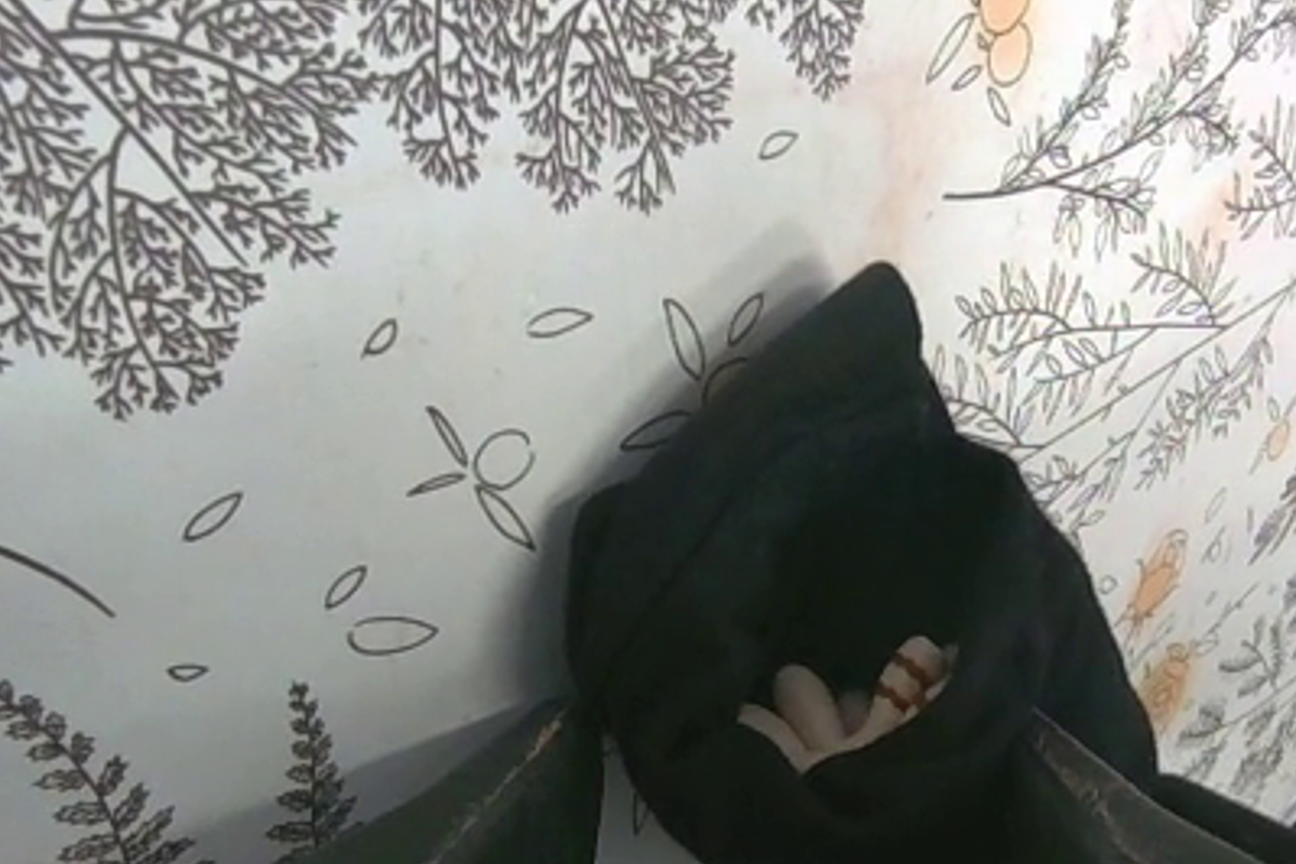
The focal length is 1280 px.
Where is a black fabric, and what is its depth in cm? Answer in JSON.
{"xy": [820, 521], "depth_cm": 14.8}
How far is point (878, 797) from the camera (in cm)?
13.6
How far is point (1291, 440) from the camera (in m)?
0.283
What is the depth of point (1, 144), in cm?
8.8
